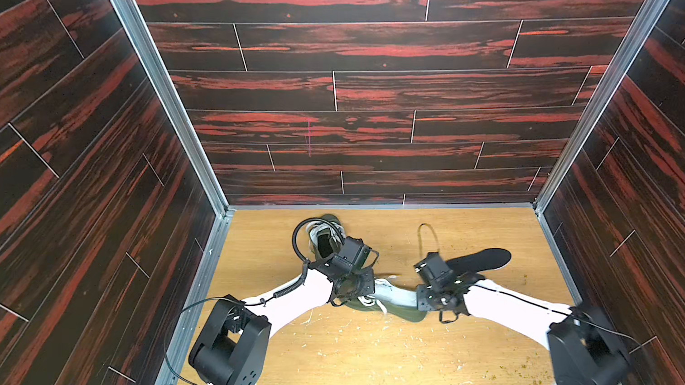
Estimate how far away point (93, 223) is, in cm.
68.0
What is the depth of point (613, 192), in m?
0.889
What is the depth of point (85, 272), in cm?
66.2
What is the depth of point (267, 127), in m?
0.993
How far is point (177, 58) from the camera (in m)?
0.839
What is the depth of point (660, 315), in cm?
74.7
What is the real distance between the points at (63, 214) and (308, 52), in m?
0.626
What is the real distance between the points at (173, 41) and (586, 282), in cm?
131.4
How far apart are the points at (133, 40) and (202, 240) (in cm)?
59.4
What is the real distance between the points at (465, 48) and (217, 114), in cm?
70.3
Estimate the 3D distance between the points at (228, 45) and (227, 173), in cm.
42.9
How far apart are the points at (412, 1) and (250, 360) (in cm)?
80.3
